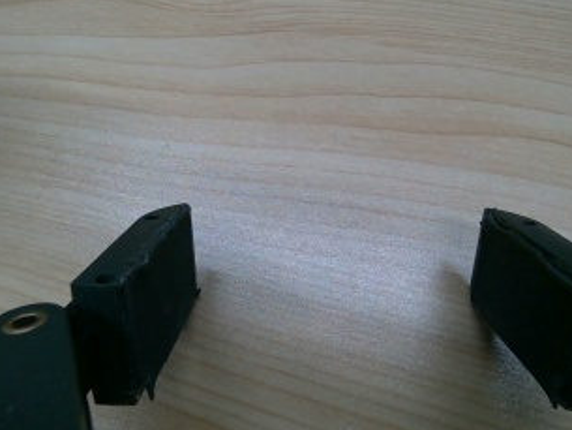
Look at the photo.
Looking through the camera, the spot at pixel (29, 34) is about fifteen centimetres away.
Of the pair the spot at pixel (289, 399) and the spot at pixel (473, 25), the one farther out is the spot at pixel (473, 25).
The z-distance from the camera to the spot at pixel (231, 30) is fifteen centimetres.
